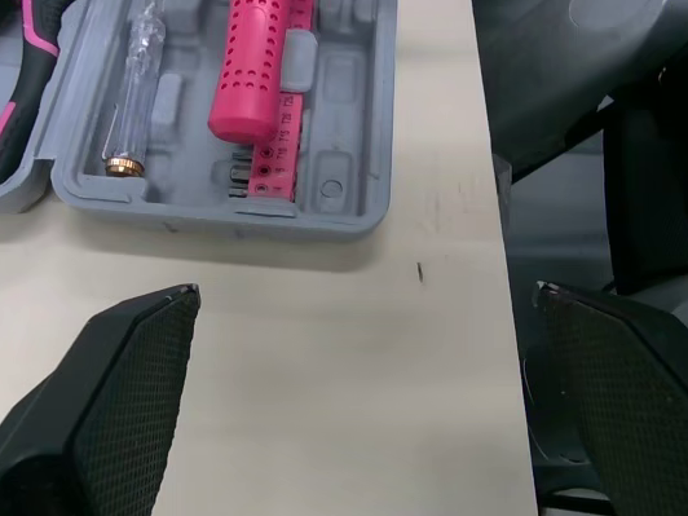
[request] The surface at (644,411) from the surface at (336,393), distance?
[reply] about 10.8 centimetres
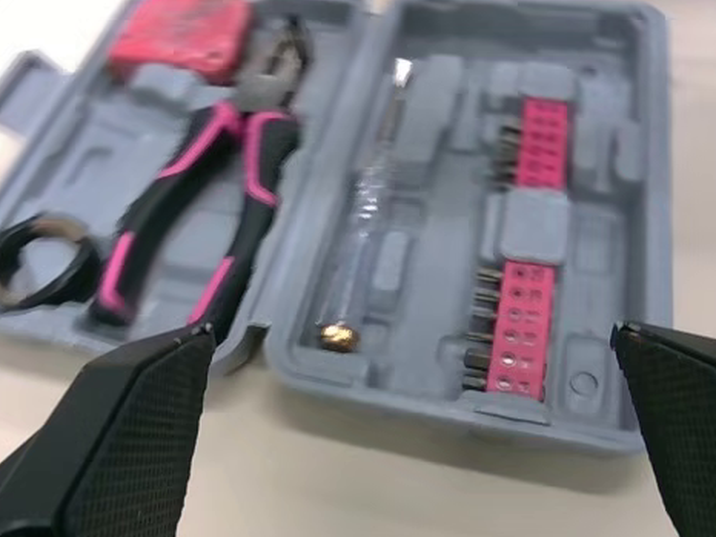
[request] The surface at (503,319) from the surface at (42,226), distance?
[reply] about 17.6 centimetres
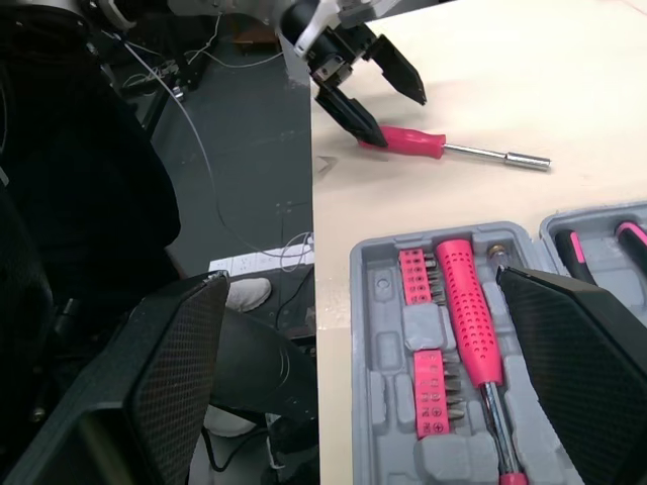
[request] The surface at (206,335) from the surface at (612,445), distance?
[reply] about 7.5 centimetres
